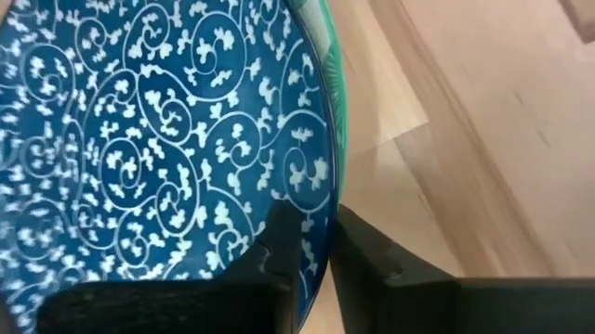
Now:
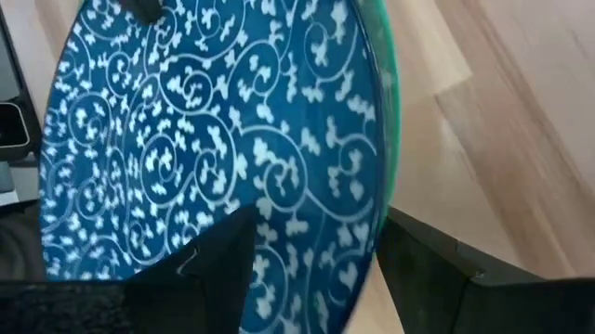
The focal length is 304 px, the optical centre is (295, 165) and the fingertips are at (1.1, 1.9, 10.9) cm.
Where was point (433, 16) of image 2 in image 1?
[391, 61]
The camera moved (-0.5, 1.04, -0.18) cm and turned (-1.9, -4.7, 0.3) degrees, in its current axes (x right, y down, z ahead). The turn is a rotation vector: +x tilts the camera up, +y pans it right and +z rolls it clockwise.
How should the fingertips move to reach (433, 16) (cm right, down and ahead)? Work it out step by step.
Match in image 1: (391, 61)
Lens distortion: small
With the camera's turn undone = (391, 61) rotated by (1.9, 4.7, -0.3) degrees = (420, 46)
Parallax in y = 46 - 16 = 30 px
Pixels from centre = 46 - 165 = -119 px
Depth = (focal length · move down - pixels from centre · move ahead) / parallax = (304 · 1.04 - (-119) · (-0.18)) / 30 = (316.16 - 21.42) / 30 = 294.74 / 30 = 9.8 cm
Right of the camera = (x - centre x) · depth / focal length = (433 - 295) · 9.8 / 304 = 4.4 cm
Down from the camera = (y - centre y) · depth / focal length = (16 - 165) · 9.8 / 304 = -4.8 cm
From the fingertips = (right, down, depth) - fingertips = (4.4, -4.8, 9.8) - (1.1, 1.9, 10.9) = (3.3, -6.7, -1.1) cm
Is that point where the fingertips would close? no
